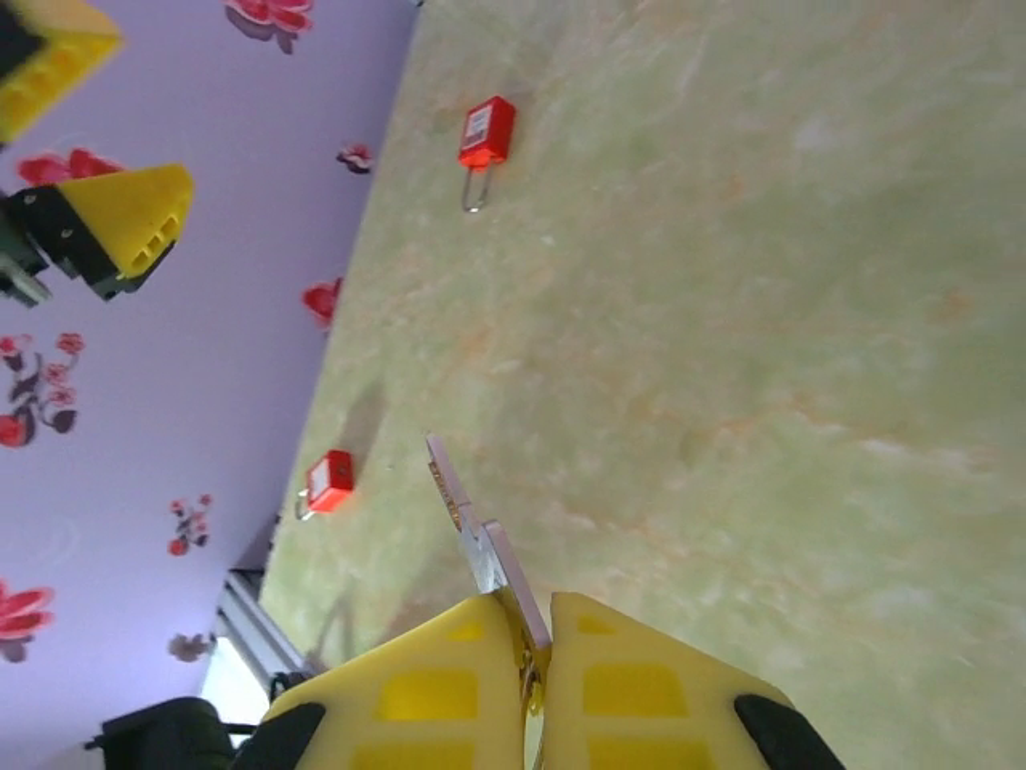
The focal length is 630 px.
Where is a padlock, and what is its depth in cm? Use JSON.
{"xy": [489, 121], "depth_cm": 46.7}
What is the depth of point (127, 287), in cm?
31.5
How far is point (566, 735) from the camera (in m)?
0.058
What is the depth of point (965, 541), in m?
0.208
